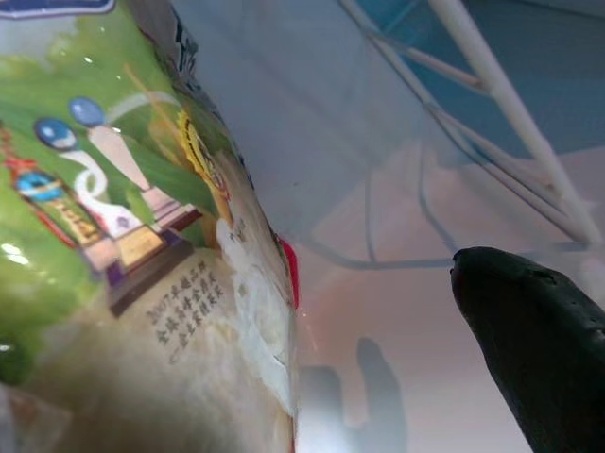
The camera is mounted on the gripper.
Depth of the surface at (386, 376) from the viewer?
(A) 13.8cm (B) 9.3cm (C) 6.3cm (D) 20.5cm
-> (D)
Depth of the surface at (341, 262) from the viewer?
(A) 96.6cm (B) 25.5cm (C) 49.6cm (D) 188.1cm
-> (B)
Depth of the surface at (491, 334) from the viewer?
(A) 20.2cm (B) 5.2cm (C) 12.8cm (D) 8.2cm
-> (D)
